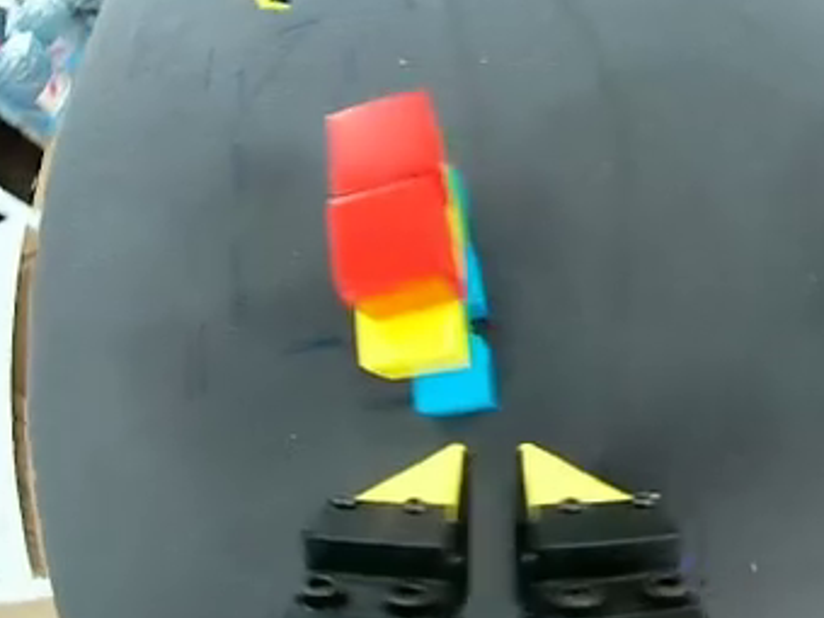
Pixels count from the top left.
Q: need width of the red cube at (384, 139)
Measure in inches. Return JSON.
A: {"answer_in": 1.3}
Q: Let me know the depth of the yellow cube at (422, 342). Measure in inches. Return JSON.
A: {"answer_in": 6.0}
